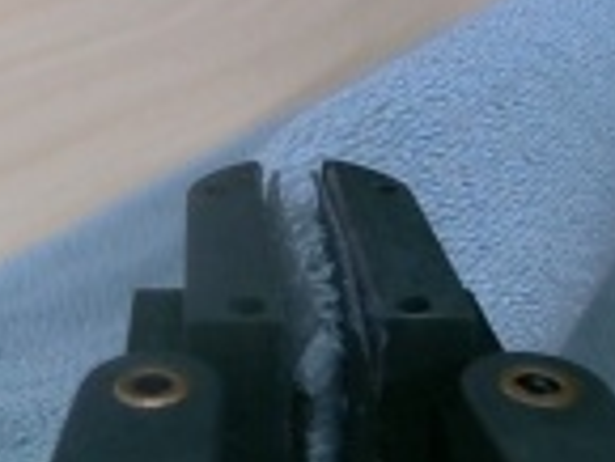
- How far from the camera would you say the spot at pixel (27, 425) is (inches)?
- 9.1 in
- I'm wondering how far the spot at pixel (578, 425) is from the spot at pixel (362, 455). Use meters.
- 0.021 m
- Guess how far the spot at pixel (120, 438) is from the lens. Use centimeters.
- 6.6 cm
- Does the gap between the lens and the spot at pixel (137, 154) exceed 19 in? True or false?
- false
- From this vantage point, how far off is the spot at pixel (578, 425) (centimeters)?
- 7.1 cm
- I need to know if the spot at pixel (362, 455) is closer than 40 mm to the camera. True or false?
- false
